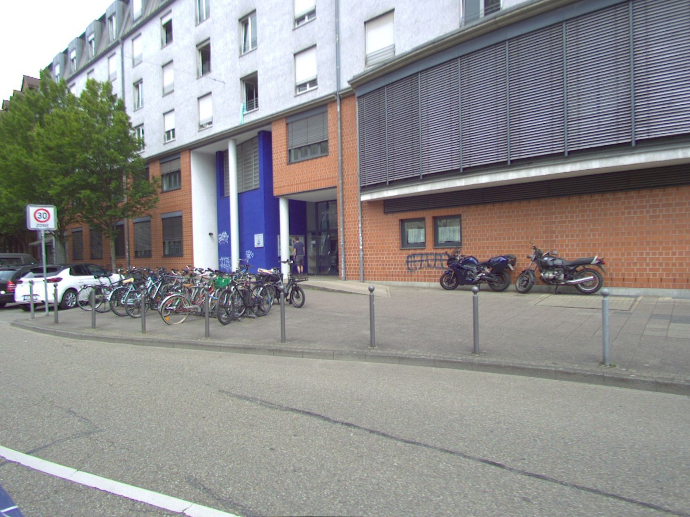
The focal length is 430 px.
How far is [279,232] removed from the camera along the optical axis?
20595 mm

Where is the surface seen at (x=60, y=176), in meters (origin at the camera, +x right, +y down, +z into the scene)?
(-13.60, -3.80, 19.64)

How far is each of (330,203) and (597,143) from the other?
1384 cm

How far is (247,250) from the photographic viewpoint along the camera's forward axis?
21242mm

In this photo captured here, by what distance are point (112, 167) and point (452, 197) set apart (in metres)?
15.8

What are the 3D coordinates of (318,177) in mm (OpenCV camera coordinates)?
(-1113, -3204, 17385)

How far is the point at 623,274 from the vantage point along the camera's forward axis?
11347 millimetres

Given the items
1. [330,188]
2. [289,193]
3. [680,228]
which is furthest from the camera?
[289,193]

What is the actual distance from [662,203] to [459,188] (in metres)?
4.96

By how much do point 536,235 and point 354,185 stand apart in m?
6.65

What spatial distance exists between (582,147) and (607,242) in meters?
2.54

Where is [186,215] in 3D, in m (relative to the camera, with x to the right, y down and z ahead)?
(-8.83, -2.34, 23.40)

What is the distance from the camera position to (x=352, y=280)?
1646 centimetres

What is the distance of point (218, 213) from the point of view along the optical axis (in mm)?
23621

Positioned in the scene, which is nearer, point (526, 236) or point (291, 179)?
point (526, 236)

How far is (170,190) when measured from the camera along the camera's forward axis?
24.4 meters

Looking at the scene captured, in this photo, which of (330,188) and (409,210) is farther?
(330,188)

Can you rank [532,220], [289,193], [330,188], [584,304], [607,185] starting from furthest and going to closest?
1. [289,193]
2. [330,188]
3. [532,220]
4. [607,185]
5. [584,304]

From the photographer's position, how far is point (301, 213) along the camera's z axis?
70.5ft

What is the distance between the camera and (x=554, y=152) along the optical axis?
443 inches

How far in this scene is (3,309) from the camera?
13886 millimetres

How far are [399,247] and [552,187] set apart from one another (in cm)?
507

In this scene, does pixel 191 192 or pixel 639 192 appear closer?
pixel 639 192
